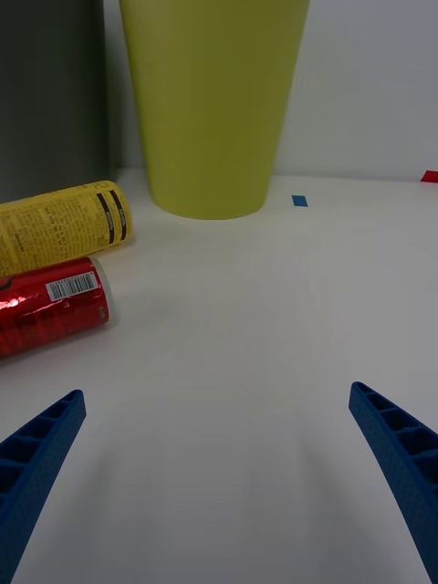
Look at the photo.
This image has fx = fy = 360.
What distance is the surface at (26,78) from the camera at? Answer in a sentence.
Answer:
The camera is separated from the surface at (26,78) by 33.7 cm.
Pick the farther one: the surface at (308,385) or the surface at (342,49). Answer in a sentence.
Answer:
Out of the surface at (308,385) and the surface at (342,49), the one further from the camera is the surface at (342,49).
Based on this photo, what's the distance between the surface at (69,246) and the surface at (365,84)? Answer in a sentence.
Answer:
In the real scene, the surface at (69,246) and the surface at (365,84) are separated by 45.6 cm, point to point.
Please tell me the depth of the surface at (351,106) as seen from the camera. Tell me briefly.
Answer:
The depth of the surface at (351,106) is 51.2 cm.
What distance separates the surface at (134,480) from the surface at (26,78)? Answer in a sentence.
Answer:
The segment joining the surface at (134,480) and the surface at (26,78) has a length of 36.5 cm.
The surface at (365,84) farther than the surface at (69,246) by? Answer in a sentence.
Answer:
Along the optical axis, the surface at (365,84) is offset behind the surface at (69,246) by 17.6 cm.
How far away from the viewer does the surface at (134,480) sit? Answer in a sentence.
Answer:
In camera coordinates, the surface at (134,480) has a depth of 18.6 cm.
